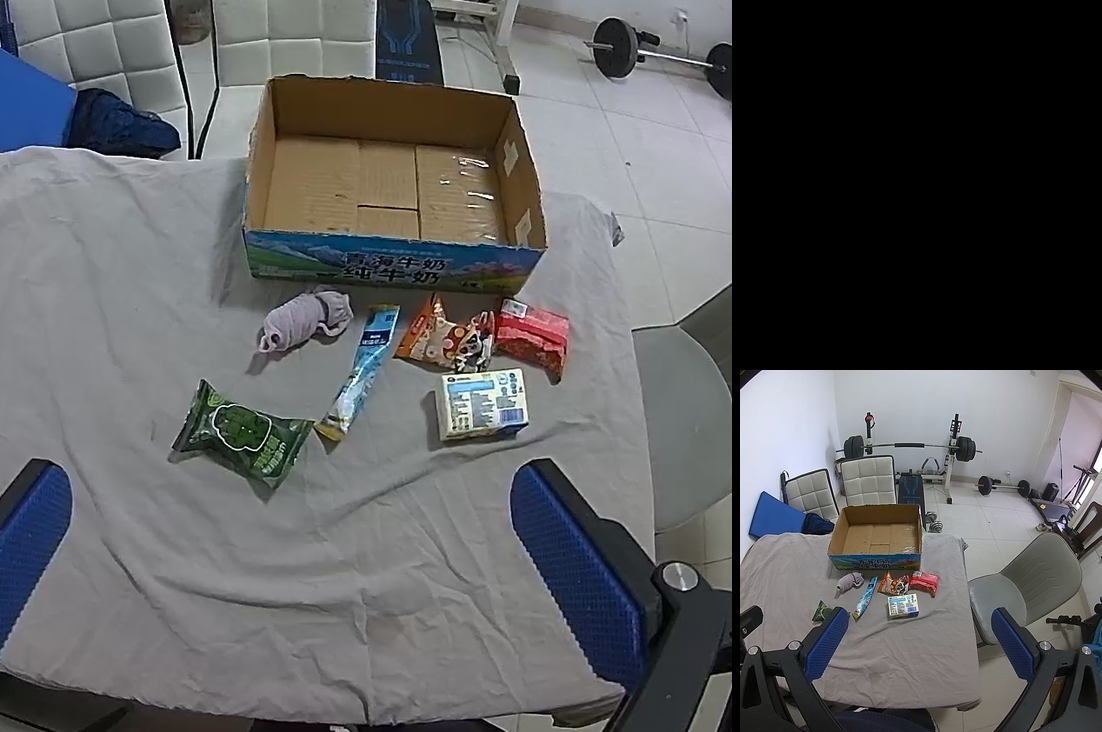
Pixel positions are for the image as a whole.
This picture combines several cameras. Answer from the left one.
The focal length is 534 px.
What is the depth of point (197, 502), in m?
0.502
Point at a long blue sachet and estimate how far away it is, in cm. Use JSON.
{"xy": [362, 376], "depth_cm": 55.0}
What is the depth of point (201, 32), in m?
2.045
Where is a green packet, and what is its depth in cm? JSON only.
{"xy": [242, 430], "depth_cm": 50.8}
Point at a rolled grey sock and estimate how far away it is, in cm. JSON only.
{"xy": [304, 320], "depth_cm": 57.3}
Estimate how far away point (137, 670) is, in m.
0.415
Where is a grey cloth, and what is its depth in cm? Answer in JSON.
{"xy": [24, 324], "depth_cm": 59.8}
